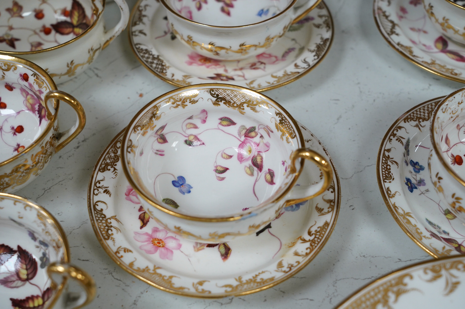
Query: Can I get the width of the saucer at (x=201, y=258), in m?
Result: My estimate is 0.126 metres.
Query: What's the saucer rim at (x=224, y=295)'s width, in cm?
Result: Approximately 12.9 centimetres.
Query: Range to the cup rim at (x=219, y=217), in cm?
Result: About 29.2 centimetres from the camera.
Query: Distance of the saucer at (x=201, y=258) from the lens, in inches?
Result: The camera is 12.8 inches from the saucer at (x=201, y=258).
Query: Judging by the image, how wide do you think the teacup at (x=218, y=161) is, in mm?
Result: Roughly 92 millimetres.
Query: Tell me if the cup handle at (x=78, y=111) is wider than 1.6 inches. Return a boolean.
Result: false
